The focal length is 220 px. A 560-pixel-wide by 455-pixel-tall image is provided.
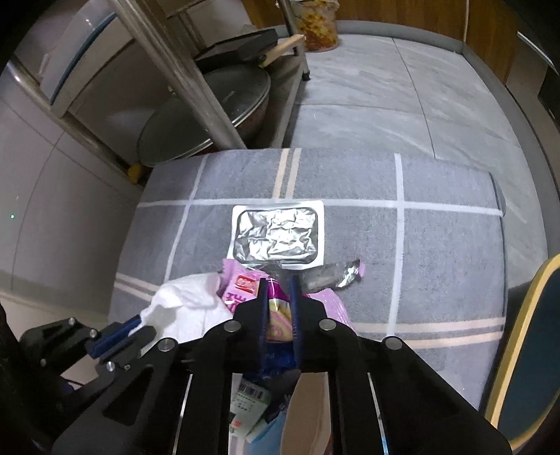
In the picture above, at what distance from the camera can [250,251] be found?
0.209 meters

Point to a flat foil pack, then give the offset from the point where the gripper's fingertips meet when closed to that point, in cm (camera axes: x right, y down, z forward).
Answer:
(277, 236), offset (-0.5, -3.2, 7.7)

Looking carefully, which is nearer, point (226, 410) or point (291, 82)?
point (226, 410)

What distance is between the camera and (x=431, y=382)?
0.137 feet

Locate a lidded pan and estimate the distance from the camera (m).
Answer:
(239,96), 0.329 m

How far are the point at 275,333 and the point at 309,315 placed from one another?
0.034 m

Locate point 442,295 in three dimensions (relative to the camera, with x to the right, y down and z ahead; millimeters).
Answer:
(147, 58, 150)

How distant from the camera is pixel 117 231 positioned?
1.561ft

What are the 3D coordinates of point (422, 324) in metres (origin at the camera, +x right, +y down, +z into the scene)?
(0.125, 0.082, 0.148)

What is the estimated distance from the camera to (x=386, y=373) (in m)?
0.052

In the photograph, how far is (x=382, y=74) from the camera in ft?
1.907

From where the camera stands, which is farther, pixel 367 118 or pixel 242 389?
pixel 367 118

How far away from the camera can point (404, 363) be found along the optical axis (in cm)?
5.2

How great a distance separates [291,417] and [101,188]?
0.608 m

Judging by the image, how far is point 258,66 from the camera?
378 mm

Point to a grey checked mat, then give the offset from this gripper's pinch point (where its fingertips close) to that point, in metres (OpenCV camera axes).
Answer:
(438, 261), offset (0.145, -0.008, 0.031)

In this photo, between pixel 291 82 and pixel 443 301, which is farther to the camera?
pixel 291 82

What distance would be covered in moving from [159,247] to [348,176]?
0.809ft

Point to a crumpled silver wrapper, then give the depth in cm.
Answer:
(332, 277), 18.1 cm

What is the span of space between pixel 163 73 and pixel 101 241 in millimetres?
482

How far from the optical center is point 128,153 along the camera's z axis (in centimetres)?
45.6

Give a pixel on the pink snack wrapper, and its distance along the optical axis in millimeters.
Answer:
[242, 286], 138 millimeters
